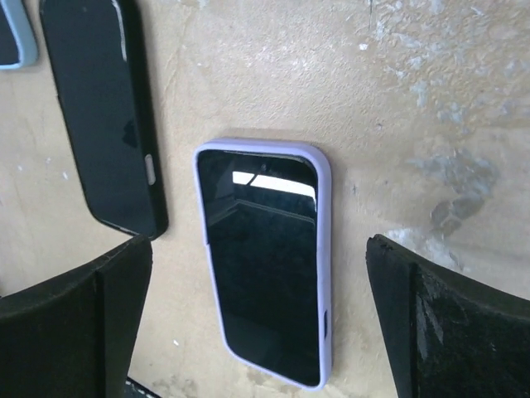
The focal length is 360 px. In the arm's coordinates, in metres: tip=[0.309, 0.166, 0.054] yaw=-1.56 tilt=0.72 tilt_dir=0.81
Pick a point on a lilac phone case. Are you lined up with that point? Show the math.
Lilac phone case: pixel (266, 257)
Where the gripper would land if lowered straight down: (292, 215)
Error right in the image ≈ -0.015 m
Error up in the image ≈ -0.029 m
Image right, in the arm's axes = (cos(yaw), sin(yaw)) = (cos(-1.56), sin(-1.56)) = (0.011, -1.000)
Image up, in the arm's axes = (-sin(yaw), cos(yaw)) = (1.000, 0.011)
Move = error right · image right + error up · image up = -0.015 · (0.011, -1.000) + (-0.029) · (1.000, 0.011) = (-0.029, 0.015) m
Target = tip + move = (0.309, 0.166) + (-0.029, 0.015) = (0.280, 0.181) m
Distance to move = √((-0.029)² + 0.015²) = 0.033 m
Lined up (within 0.02 m)? 0.033 ≥ 0.02, so no
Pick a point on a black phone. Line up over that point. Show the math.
Black phone: pixel (103, 117)
Where the gripper would land if lowered straight down: (292, 215)
Error right in the image ≈ -0.129 m
Error up in the image ≈ 0.035 m
Image right, in the arm's axes = (cos(yaw), sin(yaw)) = (cos(-1.56), sin(-1.56)) = (0.011, -1.000)
Image up, in the arm's axes = (-sin(yaw), cos(yaw)) = (1.000, 0.011)
Move = error right · image right + error up · image up = -0.129 · (0.011, -1.000) + 0.035 · (1.000, 0.011) = (0.034, 0.129) m
Target = tip + move = (0.309, 0.166) + (0.034, 0.129) = (0.343, 0.295) m
Distance to move = √(0.034² + 0.129²) = 0.133 m
Lined up before moving (within 0.02 m)? 0.133 ≥ 0.02, so no
